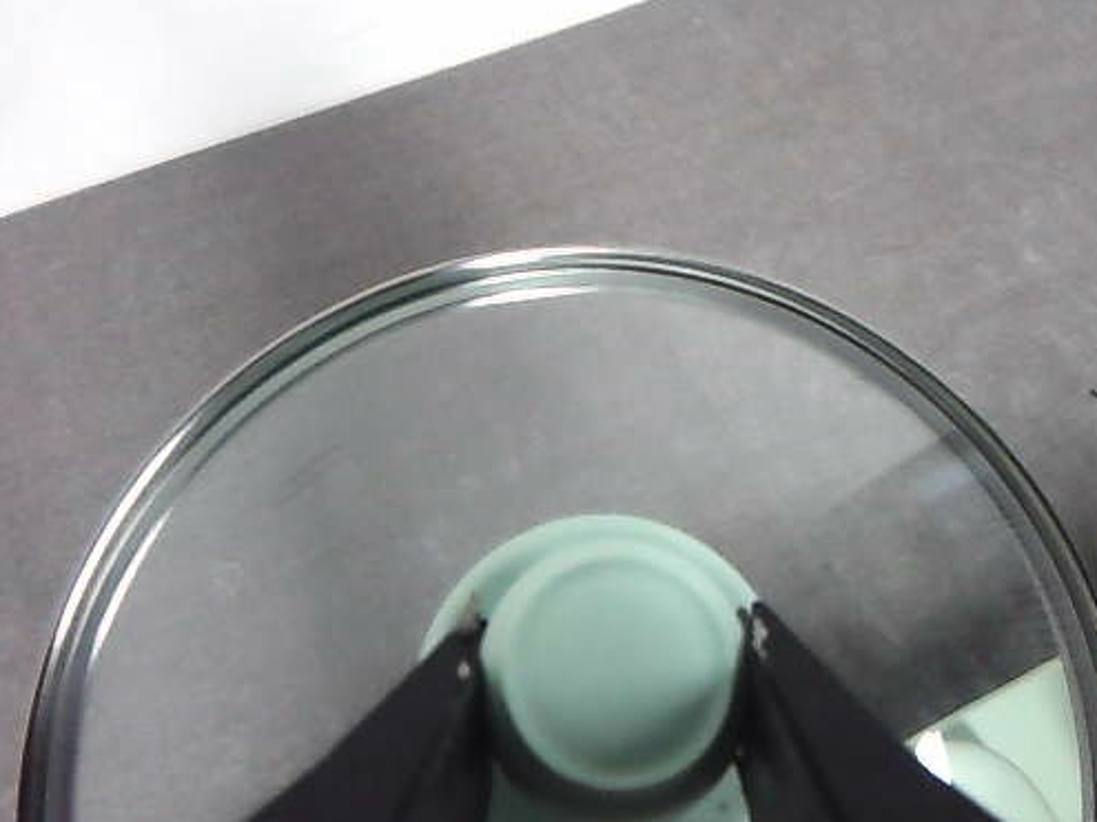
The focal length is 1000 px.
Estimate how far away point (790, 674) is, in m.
0.100
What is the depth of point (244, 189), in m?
0.469
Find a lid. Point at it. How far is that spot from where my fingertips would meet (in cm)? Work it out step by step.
Where the fingertips would meet: pixel (623, 643), depth ≈ 12.3 cm
Lid: pixel (477, 402), depth ≈ 39.3 cm
Forward = object depth - fingertip depth = 39.3 - 12.3 = 27.0 cm
Right of the fingertips ≈ -5.5 cm
Down from the fingertips ≈ -3.0 cm
Total distance = sqrt(forward^2 + right^2 + down^2) = sqrt(27.0^2 + (-5.5)^2 + (-3.0)^2) = 27.7 cm
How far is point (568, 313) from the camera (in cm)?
41.0
